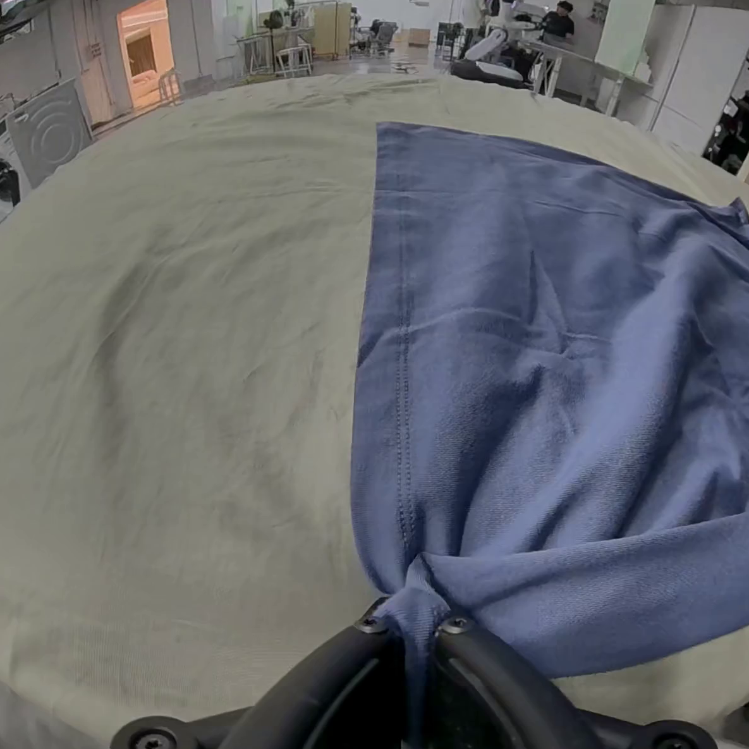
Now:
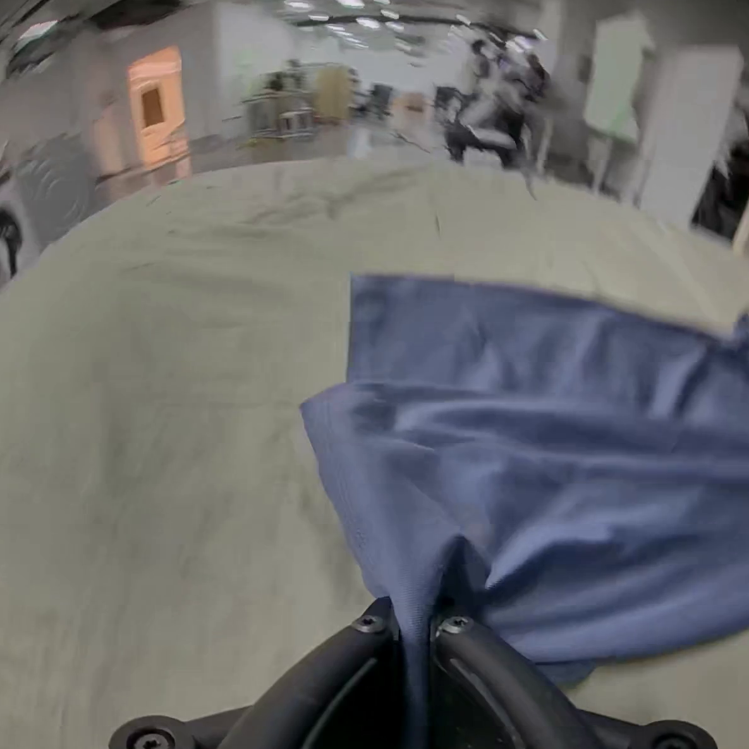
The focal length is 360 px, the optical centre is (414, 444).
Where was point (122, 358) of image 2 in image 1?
[162, 193]
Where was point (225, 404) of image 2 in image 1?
[268, 197]
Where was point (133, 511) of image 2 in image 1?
[176, 268]
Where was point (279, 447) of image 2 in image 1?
[319, 214]
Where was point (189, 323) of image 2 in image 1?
[227, 165]
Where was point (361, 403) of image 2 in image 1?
[393, 177]
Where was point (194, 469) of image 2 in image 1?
[239, 233]
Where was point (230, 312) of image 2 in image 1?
[266, 155]
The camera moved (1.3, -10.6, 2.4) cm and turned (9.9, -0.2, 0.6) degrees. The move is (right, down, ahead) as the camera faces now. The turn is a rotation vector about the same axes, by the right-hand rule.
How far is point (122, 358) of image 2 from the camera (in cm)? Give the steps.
Match in image 1: (162, 193)
Lens distortion: too large to triangulate
Depth ≈ 21.9 cm
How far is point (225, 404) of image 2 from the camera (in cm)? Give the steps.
Match in image 1: (268, 197)
Lens distortion: too large to triangulate
Depth ≈ 19.6 cm
